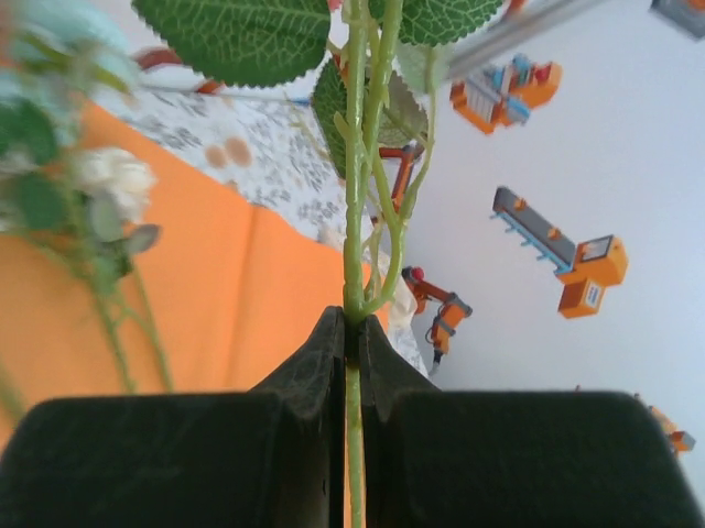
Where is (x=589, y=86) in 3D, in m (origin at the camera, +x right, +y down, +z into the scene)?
(0.350, -0.259, 0.619)

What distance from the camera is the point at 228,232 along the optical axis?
18.78 inches

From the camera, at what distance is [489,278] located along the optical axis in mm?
757

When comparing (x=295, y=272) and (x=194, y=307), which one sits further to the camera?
(x=295, y=272)

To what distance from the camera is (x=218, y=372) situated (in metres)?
0.419

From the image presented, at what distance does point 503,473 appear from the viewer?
0.030 m

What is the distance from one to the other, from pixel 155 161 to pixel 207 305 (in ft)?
0.497

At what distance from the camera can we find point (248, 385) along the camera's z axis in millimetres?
443

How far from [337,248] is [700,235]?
510 millimetres

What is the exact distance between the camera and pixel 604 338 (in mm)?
688

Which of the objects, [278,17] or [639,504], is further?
[278,17]

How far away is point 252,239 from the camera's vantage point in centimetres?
50.4

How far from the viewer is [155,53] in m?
0.401

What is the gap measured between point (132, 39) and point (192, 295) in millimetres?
233

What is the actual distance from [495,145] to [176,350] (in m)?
0.572

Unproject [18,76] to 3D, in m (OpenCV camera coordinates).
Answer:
(-0.227, -0.130, 0.294)

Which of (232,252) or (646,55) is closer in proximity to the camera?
(232,252)
